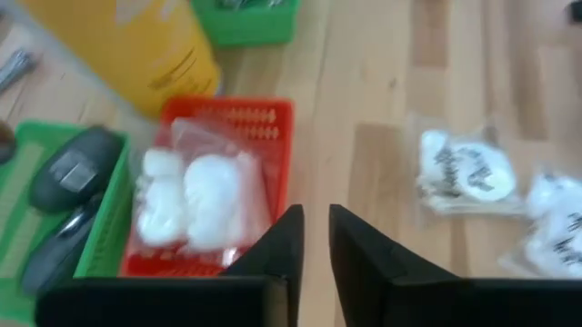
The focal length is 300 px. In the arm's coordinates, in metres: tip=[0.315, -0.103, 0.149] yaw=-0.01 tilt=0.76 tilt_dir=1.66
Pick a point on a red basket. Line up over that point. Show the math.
Red basket: pixel (259, 117)
Spot straight below the gripper: (324, 260)
Error right in the image ≈ -0.051 m
Error up in the image ≈ 0.117 m
Image right, in the arm's axes = (cos(yaw), sin(yaw)) = (cos(-0.01), sin(-0.01)) = (1.000, -0.010)
Image up, in the arm's axes = (-sin(yaw), cos(yaw)) = (0.010, 1.000)
Move = error right × image right + error up × image up = -0.051 × (1.000, -0.010) + 0.117 × (0.010, 1.000) = (-0.050, 0.118) m
New position = tip + move = (0.315, -0.103) + (-0.050, 0.118) = (0.265, 0.015) m
Length of the move = √((-0.050)² + 0.118²) = 0.128 m
Lined up to begin with (within 0.02 m)? 0.128 ≥ 0.02, so no
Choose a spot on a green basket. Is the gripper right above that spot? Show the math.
Green basket: pixel (27, 225)
Spot straight below the gripper: (324, 260)
Error right in the image ≈ -0.272 m
Error up in the image ≈ 0.031 m
Image right, in the arm's axes = (cos(yaw), sin(yaw)) = (cos(-0.01), sin(-0.01)) = (1.000, -0.010)
Image up, in the arm's axes = (-sin(yaw), cos(yaw)) = (0.010, 1.000)
Move = error right × image right + error up × image up = -0.272 × (1.000, -0.010) + 0.031 × (0.010, 1.000) = (-0.272, 0.034) m
New position = tip + move = (0.315, -0.103) + (-0.272, 0.034) = (0.043, -0.069) m
Length of the move = √((-0.272)² + 0.034²) = 0.274 m
Lined up (within 0.02 m)? 0.274 ≥ 0.02, so no
